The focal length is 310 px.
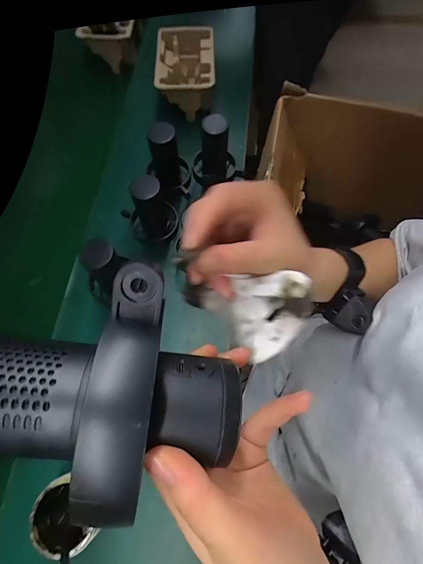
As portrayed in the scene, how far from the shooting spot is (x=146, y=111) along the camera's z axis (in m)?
0.78

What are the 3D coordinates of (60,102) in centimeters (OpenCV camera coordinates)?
(-43.6, -51.8, 89.2)

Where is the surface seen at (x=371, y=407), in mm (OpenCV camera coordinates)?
(127, 99, 245)

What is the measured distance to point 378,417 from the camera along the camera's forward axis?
0.23 m

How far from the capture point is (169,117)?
76.7cm

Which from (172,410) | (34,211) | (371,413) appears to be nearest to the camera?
(172,410)

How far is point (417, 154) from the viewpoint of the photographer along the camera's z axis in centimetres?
76.1

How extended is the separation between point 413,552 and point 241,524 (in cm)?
11.5

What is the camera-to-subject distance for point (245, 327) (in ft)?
0.74

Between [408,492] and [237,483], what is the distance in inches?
4.12

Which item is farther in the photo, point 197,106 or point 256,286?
point 197,106

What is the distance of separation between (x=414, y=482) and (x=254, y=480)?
0.10 m

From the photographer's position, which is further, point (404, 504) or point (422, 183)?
point (422, 183)

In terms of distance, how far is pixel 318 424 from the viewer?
0.30 metres

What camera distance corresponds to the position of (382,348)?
247 millimetres

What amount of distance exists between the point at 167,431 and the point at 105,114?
3.149 feet

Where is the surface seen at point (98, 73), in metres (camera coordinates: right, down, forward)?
(-0.298, -0.550, 0.817)

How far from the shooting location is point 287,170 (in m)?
0.66

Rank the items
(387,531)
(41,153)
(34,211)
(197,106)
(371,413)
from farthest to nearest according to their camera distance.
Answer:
(34,211)
(41,153)
(197,106)
(371,413)
(387,531)

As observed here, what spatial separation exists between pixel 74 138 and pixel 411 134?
90.7cm

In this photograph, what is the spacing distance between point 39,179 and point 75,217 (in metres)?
0.16

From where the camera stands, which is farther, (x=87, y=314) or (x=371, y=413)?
(x=87, y=314)

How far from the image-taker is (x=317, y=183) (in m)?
0.90
